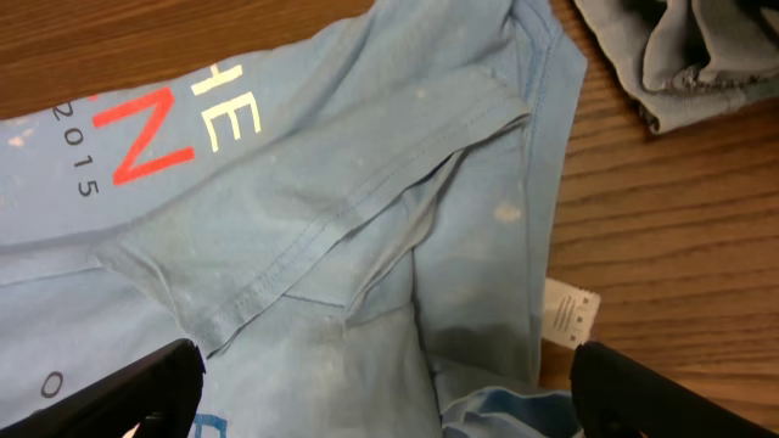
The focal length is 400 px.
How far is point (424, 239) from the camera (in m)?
0.18
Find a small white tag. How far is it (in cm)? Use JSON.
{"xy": [572, 303], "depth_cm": 17.4}
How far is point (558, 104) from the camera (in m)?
0.17
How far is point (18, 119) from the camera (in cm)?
24.5
